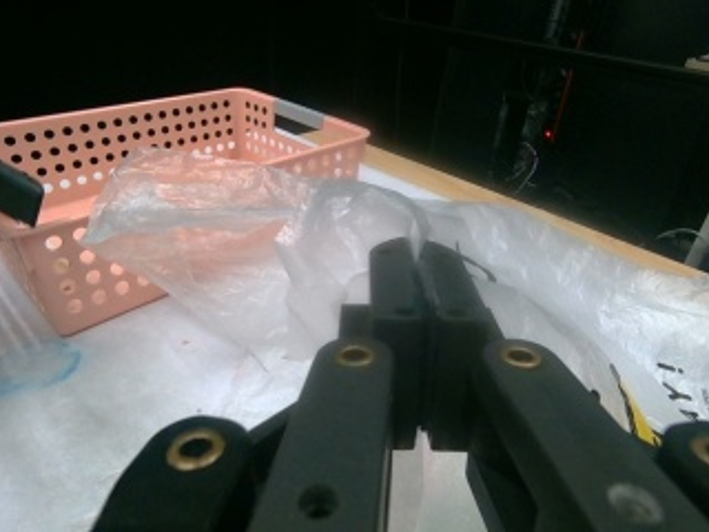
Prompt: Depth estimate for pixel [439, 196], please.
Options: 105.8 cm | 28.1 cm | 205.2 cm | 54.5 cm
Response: 54.5 cm

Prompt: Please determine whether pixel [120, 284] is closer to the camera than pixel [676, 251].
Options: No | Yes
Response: Yes

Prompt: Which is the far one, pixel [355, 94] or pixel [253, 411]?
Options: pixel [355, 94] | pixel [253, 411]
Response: pixel [355, 94]

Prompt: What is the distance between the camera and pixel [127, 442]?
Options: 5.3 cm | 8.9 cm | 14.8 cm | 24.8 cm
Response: 24.8 cm

